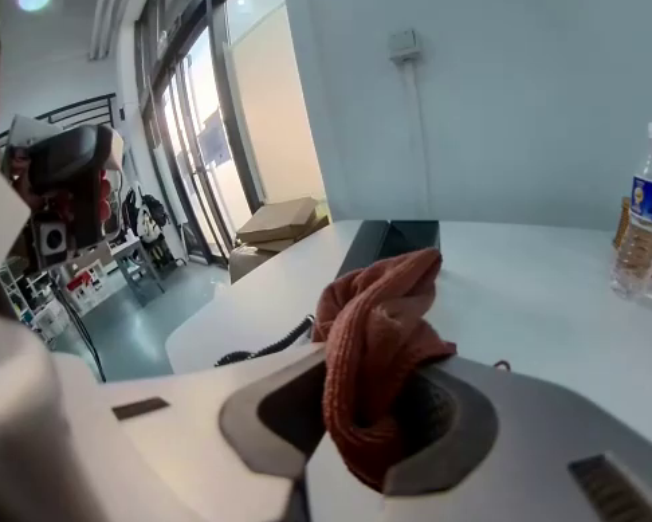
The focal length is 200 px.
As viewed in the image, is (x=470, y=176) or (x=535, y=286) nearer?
(x=535, y=286)

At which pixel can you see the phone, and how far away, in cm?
(387, 244), 25.8 cm

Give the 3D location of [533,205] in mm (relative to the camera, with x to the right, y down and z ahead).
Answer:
(569, -144, 374)

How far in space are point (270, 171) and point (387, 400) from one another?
143.5cm

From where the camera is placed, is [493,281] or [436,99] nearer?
[493,281]

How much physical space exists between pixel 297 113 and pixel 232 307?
105.3cm

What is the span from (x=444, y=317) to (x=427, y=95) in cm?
55.9

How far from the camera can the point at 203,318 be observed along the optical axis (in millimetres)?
380

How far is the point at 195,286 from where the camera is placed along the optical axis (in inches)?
91.34

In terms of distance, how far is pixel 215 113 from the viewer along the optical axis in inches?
50.55

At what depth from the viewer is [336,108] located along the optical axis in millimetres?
549

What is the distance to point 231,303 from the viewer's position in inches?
16.03

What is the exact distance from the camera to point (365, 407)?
0.264ft

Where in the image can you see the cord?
[273, 348]

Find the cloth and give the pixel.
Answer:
[380,320]

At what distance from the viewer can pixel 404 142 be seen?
0.503 m

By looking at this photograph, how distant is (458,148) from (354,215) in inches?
16.16

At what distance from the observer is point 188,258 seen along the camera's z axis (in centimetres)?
314.6

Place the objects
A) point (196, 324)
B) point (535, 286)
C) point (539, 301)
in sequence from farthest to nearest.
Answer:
point (196, 324) > point (535, 286) > point (539, 301)

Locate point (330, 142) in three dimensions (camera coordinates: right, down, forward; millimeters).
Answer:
(7, -400, 621)
